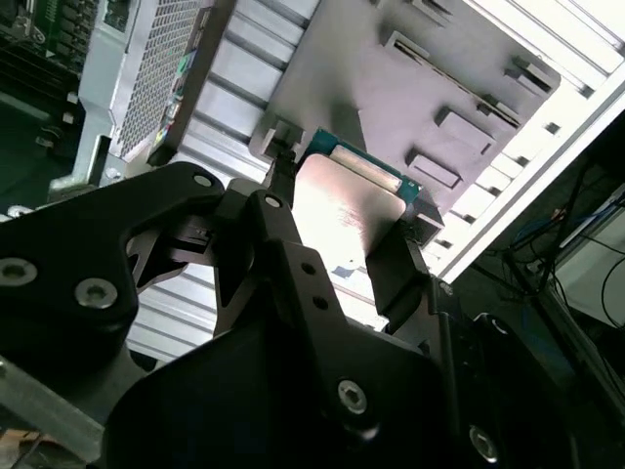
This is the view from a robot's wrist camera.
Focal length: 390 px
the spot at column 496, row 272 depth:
140 cm
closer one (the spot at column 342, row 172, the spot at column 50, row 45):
The spot at column 342, row 172
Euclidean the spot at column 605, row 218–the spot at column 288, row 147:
129 cm
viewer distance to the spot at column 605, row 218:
122 cm
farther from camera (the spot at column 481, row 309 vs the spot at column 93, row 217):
The spot at column 481, row 309
